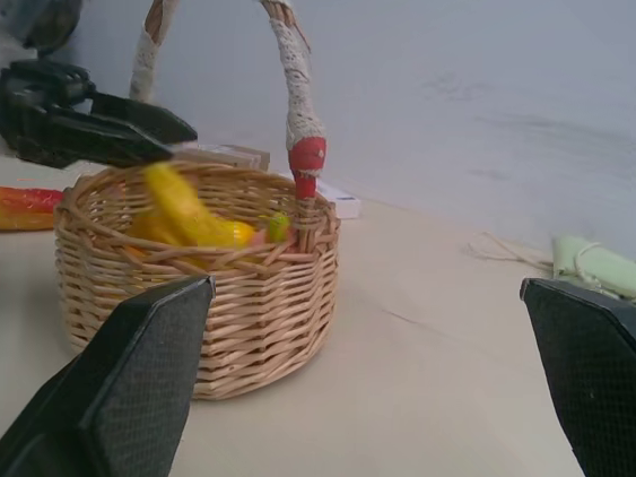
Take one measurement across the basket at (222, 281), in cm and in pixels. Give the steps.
True span ≈ 17.2 cm
Endpoints: (59, 277), (335, 284)
Span in pixels = √((335 − 59)² + (284 − 277)²) = 276 px
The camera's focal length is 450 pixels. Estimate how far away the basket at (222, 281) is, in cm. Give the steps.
Distance from the camera = focal length × true span ÷ span in pixels = 450 × 17.2 ÷ 276 = 28.0 cm
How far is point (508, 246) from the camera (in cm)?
67.4
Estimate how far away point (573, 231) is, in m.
0.70
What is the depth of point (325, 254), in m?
0.29
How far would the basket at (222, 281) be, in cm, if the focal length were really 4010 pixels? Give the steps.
Distance from the camera = focal length × true span ÷ span in pixels = 4010 × 17.2 ÷ 276 = 249.9 cm
